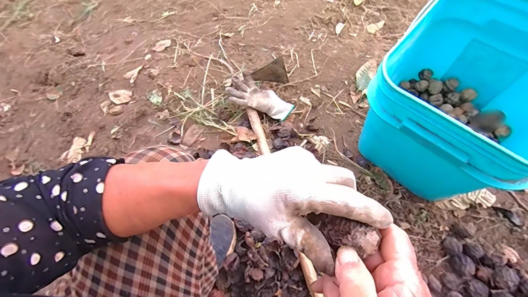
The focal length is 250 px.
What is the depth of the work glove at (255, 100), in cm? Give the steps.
Opposite edges: (231, 78), (287, 116)
Physical size ≈ 20.9 cm
Size in pixels = √((287 - 231)² + (116 - 78)²) = 68 px
Depth = focal length · physical size / size in pixels = 250 · 20.9 / 68 = 76.8 cm
